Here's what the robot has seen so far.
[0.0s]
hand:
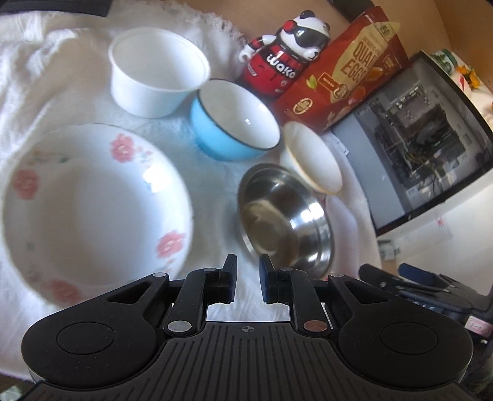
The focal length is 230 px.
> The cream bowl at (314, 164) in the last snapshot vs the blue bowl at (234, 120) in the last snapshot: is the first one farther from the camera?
Yes
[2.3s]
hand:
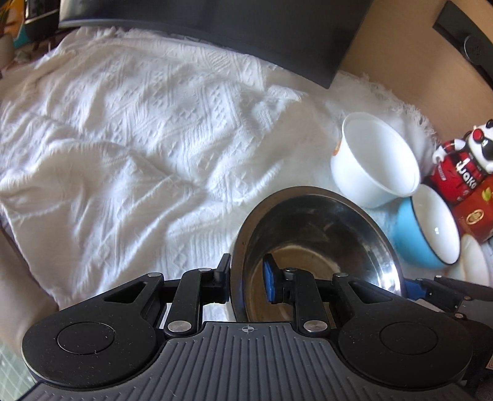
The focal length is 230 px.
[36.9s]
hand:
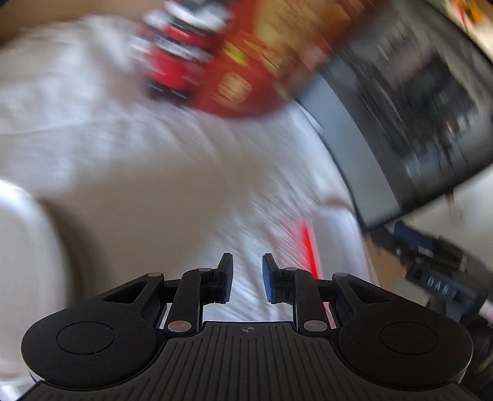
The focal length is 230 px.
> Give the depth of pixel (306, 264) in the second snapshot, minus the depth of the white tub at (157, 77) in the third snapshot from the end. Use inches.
-4.8 in
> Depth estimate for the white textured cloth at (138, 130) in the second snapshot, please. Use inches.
10.3 in
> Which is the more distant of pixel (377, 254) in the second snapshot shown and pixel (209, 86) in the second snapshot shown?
Pixel (209, 86) in the second snapshot shown
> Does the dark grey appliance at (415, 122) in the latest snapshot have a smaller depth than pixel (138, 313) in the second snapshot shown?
No
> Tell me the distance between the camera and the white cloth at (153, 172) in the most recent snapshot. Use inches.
11.8 in
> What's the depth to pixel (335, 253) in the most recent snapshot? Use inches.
15.2 in
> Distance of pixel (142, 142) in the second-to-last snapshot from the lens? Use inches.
10.2 in
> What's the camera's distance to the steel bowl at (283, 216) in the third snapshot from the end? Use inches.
13.7 in
